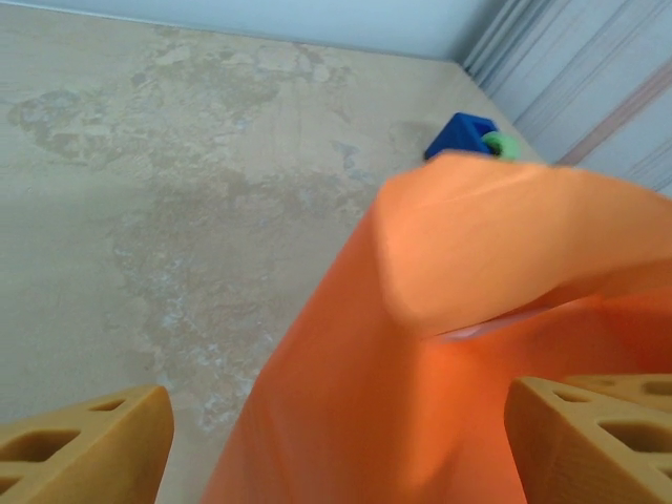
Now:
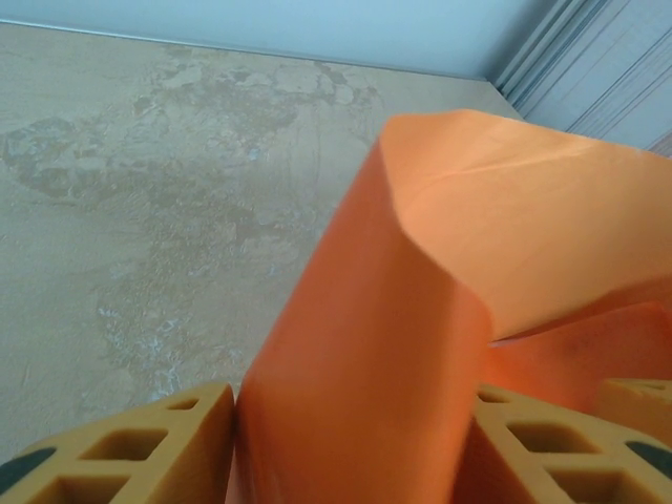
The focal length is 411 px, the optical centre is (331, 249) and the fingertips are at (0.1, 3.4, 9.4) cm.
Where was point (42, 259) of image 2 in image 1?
[63, 209]
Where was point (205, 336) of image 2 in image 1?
[206, 273]
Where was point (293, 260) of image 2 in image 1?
[279, 214]
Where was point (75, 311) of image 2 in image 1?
[95, 251]
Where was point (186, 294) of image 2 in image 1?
[188, 239]
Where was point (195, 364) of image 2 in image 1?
[199, 295]
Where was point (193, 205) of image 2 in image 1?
[190, 167]
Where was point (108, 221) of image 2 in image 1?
[117, 178]
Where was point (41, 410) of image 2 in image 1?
[75, 325]
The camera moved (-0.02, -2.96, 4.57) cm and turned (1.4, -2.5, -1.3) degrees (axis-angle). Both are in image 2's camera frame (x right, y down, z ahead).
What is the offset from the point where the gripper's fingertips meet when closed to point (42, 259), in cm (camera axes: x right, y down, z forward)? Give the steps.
In image 1: (63, 209)
Lens distortion: small
Corrected for the turn = (63, 209) rotated by (-1.4, 2.5, 1.3) degrees = (89, 214)
Disparity in x = 89 - 42 = 47 px
Pixels from centre = 89 - 331 = -242 px
Depth = (focal length · move right - pixels from centre · move ahead) / disparity = (411 · (-0.02) - (-242) · 4.57) / 47 = (-8.22 - (-1105.94)) / 47 = 1097.72 / 47 = 23.4 cm
Right of the camera ≈ -16.7 cm
Down from the camera ≈ 0.6 cm
From the fingertips = (right, down, depth) - fingertips = (-16.7, 0.6, 23.4) - (0.1, 3.4, 9.4) = (-16.8, -2.8, 14.0) cm
Would closing now pinch that exact spot? no
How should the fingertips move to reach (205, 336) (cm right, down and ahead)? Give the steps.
In image 1: (206, 273)
Lens distortion: small
Corrected for the turn = (206, 273) rotated by (-1.4, 2.5, 1.3) degrees = (225, 280)
Disparity in y = 280 - 336 = -56 px
Pixels from centre = 280 - 249 = 31 px
Depth = (focal length · move down - pixels from centre · move ahead) / disparity = (411 · (-2.96) - 31 · 4.57) / (-56) = (-1216.56 - 141.67) / (-56) = -1358.23 / (-56) = 24.3 cm
Right of the camera = (x - centre x) · depth / focal length = (205 - 331) · 24.3 / 411 = -7.4 cm
Down from the camera = (y - centre y) · depth / focal length = (336 - 249) · 24.3 / 411 = 5.1 cm
From the fingertips = (right, down, depth) - fingertips = (-7.4, 5.1, 24.3) - (0.1, 3.4, 9.4) = (-7.5, 1.7, 14.9) cm
Would closing now pinch that exact spot? no
